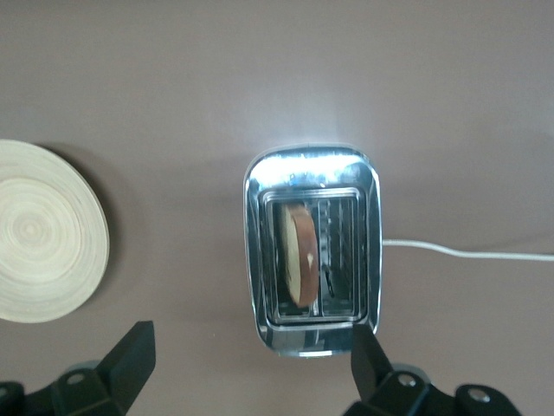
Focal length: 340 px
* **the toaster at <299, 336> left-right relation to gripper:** right
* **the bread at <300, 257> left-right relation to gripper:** right
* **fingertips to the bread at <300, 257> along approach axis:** 0.165 m
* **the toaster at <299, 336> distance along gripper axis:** 0.218 m
